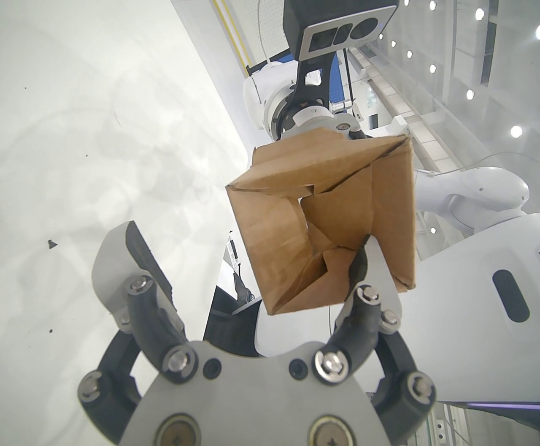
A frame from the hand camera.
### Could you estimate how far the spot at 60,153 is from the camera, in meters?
It's about 0.196 meters away.

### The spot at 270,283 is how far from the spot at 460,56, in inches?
Just about 248.7 inches.

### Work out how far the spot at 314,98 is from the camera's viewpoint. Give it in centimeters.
21.0 centimeters from the camera.

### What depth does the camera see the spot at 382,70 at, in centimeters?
That's 553.4 centimeters.

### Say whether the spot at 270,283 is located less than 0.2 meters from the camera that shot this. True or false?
True

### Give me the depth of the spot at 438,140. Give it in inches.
Roughly 178.0 inches from the viewpoint.

